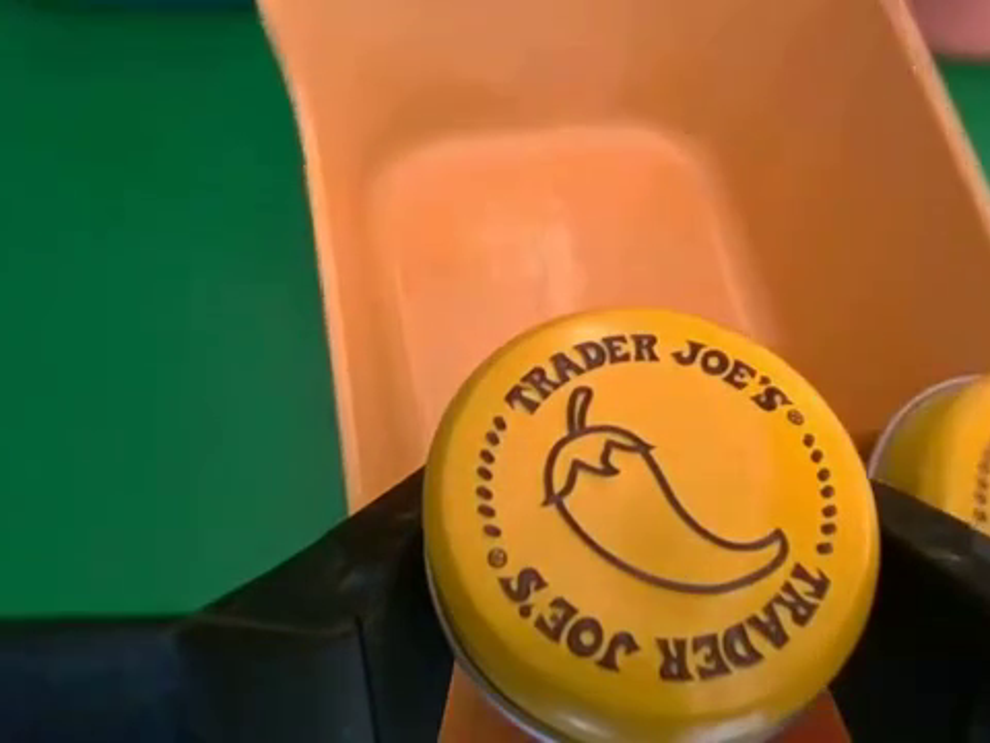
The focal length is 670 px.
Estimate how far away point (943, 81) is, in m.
0.27
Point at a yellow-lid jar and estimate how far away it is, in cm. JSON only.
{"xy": [650, 523], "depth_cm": 7.6}
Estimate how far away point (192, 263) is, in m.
0.20
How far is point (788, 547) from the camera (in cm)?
7.6
